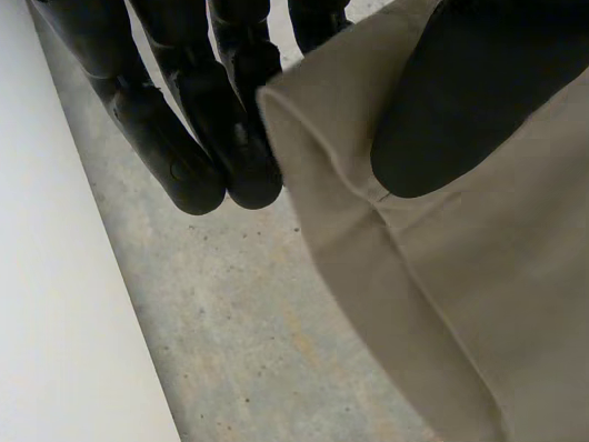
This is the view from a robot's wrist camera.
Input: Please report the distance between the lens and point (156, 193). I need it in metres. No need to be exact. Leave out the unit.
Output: 0.87
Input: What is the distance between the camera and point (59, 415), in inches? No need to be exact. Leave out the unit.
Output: 19
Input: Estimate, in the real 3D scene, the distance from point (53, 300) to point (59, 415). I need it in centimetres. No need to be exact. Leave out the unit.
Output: 17
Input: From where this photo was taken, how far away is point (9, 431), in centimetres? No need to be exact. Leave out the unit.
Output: 42
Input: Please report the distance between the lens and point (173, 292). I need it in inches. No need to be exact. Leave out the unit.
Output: 31
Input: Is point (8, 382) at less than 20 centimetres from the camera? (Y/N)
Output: N
